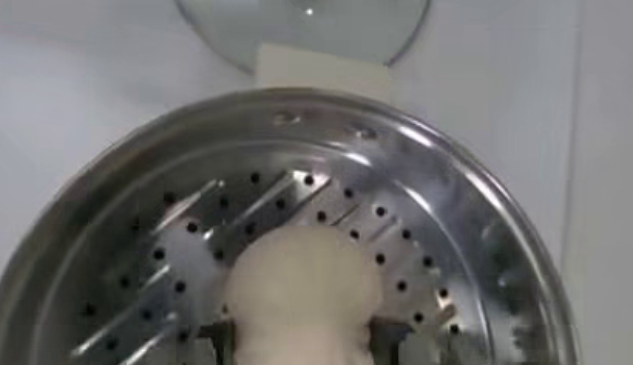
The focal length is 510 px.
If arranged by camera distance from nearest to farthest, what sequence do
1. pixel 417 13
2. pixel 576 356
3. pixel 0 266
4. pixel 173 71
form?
pixel 576 356
pixel 0 266
pixel 173 71
pixel 417 13

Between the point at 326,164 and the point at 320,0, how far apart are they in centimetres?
27.9

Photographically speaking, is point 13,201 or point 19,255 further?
point 13,201

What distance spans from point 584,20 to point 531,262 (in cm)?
42.1

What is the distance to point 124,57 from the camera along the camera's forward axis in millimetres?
469

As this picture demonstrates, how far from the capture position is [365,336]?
0.702 ft

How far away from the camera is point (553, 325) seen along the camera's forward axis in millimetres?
275

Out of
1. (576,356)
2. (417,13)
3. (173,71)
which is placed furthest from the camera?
(417,13)

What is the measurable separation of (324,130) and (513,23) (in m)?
0.372

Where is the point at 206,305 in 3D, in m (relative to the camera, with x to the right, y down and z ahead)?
(-0.065, 0.072, 0.292)

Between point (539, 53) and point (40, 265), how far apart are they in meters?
0.535

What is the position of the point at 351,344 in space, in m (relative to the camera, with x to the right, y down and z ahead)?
(0.014, 0.067, 0.209)

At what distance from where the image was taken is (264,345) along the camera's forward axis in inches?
8.09

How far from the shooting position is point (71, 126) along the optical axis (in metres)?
0.444

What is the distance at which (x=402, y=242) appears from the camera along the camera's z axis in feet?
1.044

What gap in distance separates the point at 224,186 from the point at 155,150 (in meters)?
0.049

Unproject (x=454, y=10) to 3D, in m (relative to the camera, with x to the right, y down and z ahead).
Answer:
(0.147, -0.183, 0.565)

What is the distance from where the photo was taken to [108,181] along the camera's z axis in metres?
0.263

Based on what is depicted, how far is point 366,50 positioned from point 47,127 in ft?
1.030

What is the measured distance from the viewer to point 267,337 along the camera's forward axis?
0.206 metres

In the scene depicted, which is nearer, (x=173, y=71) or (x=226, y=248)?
(x=226, y=248)

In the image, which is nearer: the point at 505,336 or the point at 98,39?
the point at 505,336

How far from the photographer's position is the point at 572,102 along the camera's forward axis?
571mm
